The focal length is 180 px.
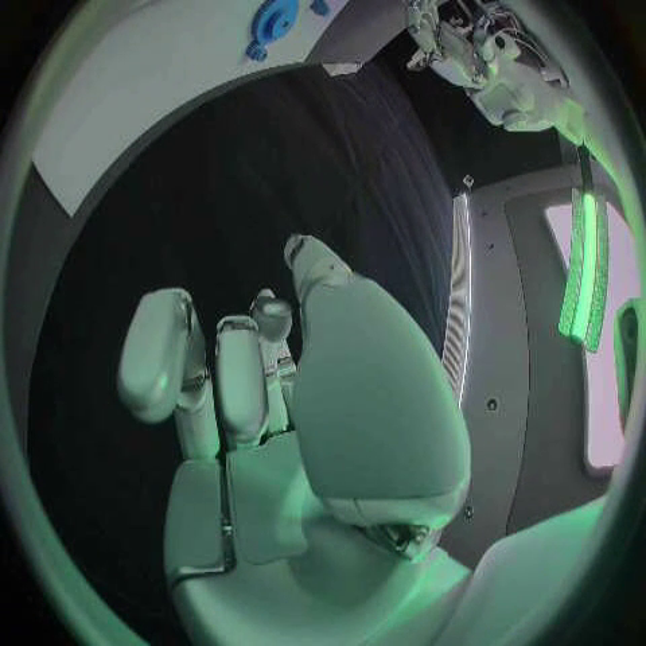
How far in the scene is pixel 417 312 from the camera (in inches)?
47.54
